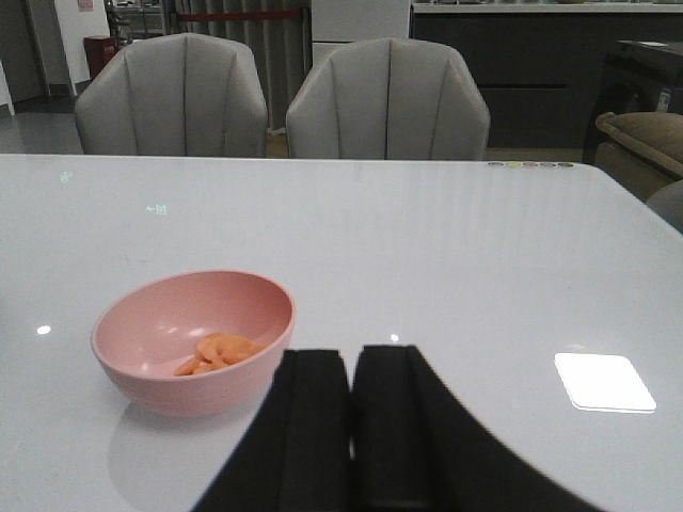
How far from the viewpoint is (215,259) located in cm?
57.7

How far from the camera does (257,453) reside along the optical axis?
0.084 meters

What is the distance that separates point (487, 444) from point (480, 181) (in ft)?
2.498

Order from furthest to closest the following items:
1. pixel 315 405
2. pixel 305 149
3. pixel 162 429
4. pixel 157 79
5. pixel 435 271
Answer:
1. pixel 157 79
2. pixel 305 149
3. pixel 435 271
4. pixel 162 429
5. pixel 315 405

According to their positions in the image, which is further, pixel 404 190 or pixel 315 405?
pixel 404 190

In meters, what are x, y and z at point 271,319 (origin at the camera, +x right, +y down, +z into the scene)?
(-0.053, 0.060, 0.419)

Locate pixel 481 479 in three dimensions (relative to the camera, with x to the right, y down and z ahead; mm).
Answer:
(21, 34, 76)

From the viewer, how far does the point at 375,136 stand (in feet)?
4.396

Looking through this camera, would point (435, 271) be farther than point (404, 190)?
No

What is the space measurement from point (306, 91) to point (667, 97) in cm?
112.4

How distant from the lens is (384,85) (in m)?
1.324

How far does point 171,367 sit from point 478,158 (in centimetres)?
98.1

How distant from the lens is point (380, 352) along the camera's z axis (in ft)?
0.404

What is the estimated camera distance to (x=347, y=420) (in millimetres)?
98

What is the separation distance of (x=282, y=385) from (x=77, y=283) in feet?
1.616

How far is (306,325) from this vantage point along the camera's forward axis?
460mm

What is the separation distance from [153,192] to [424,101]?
0.757 metres

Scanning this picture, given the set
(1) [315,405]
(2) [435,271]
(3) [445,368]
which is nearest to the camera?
(1) [315,405]

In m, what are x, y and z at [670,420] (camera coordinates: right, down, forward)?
(0.225, 0.120, 0.358)

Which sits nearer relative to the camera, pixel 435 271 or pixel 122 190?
pixel 435 271

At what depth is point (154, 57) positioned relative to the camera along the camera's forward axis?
1.354 m

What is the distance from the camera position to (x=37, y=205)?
728 millimetres

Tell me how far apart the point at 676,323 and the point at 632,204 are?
303mm
